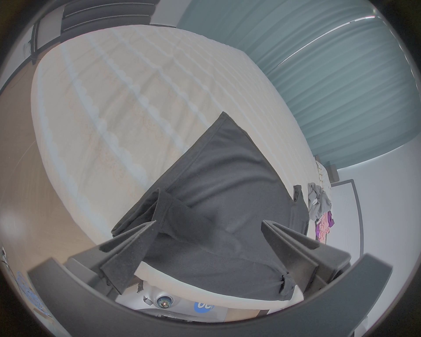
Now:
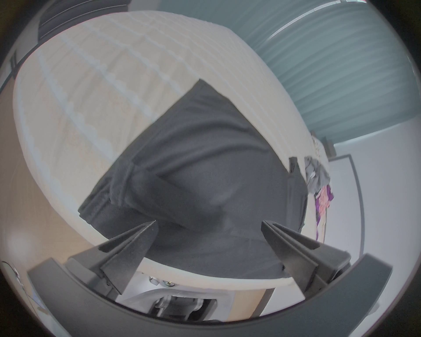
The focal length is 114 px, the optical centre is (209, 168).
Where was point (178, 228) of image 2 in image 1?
[199, 250]
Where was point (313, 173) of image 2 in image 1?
[315, 200]
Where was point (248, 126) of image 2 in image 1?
[261, 159]
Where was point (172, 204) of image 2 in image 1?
[197, 230]
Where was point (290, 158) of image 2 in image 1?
[295, 187]
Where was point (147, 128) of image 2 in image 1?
[179, 160]
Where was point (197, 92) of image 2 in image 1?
[220, 126]
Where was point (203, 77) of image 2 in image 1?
[226, 109]
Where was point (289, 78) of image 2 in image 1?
[297, 103]
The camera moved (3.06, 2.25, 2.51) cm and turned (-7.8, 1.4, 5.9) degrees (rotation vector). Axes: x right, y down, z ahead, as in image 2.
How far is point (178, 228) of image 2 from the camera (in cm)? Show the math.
Match in image 1: (199, 250)
Lens distortion: too large to triangulate
Depth by eye ≈ 12.4 cm
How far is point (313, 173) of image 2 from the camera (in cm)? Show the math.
Match in image 1: (315, 200)
Lens distortion: too large to triangulate
Depth by eye ≈ 48.9 cm
